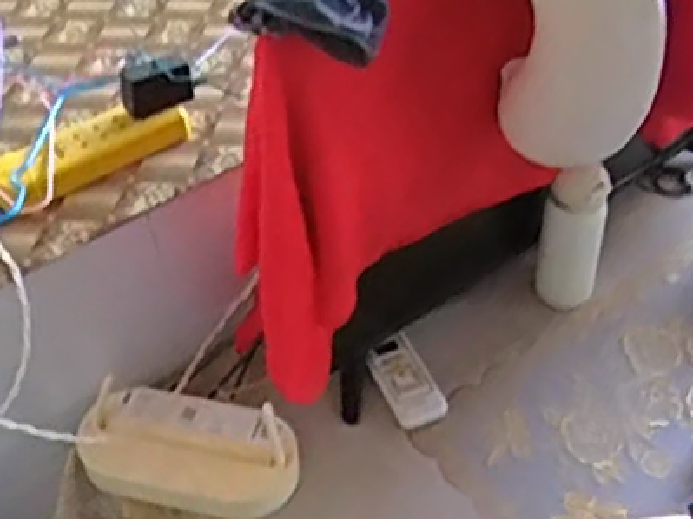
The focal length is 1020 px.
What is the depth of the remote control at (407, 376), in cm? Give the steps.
Opposite edges: (382, 342), (432, 425)
Actual size across the line of sight ≈ 10.4 cm
Size in pixels = √((432 - 382)² + (425 - 342)²) = 97 px
Depth = focal length · actual size / size in pixels = 1020 · 10.4 / 97 = 109.4 cm
